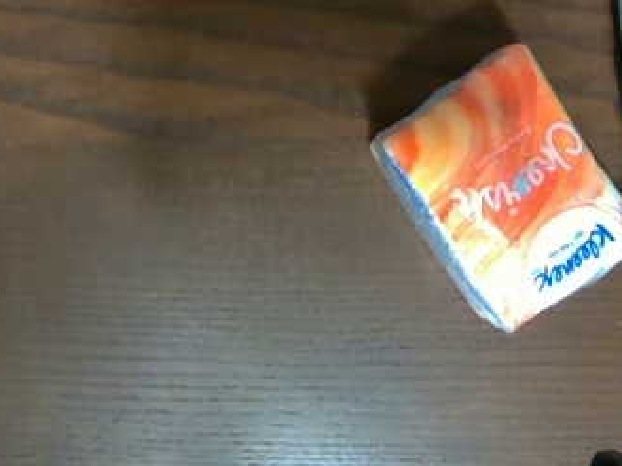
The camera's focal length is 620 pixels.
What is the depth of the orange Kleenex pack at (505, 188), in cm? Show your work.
Physical size ≈ 7.2 cm
Edge pixels: (442, 91), (572, 292)
Apparent size = √((572 - 442)² + (292 - 91)²) = 239 px
Distance from the camera = focal length × physical size / apparent size = 620 × 7.2 / 239 = 18.7 cm
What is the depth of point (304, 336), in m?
0.217
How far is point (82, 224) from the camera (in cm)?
20.9
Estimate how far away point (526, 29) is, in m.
0.203
